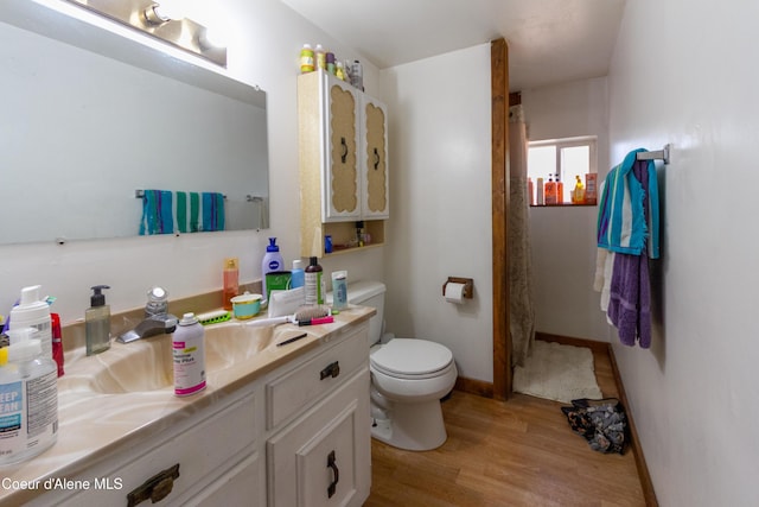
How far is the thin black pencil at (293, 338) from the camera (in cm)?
104.1
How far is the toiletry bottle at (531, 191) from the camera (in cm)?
319.5
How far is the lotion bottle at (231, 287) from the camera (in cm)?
139.8
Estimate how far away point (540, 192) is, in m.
3.152
